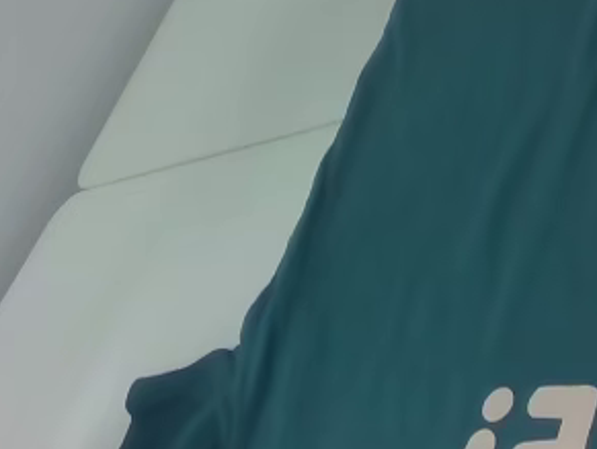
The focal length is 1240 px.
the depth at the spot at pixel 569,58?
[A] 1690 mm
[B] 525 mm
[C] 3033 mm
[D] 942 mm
B
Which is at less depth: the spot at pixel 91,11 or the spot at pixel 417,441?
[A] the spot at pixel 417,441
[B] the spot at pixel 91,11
A
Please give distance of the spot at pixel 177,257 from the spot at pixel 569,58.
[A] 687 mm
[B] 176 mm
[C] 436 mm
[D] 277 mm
D
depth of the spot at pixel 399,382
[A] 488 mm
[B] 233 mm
A
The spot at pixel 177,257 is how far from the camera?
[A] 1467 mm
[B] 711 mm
B
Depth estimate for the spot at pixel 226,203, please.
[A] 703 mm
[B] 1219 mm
A
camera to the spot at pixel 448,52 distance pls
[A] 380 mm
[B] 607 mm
B
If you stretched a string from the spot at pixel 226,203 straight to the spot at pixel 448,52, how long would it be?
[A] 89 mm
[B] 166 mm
B
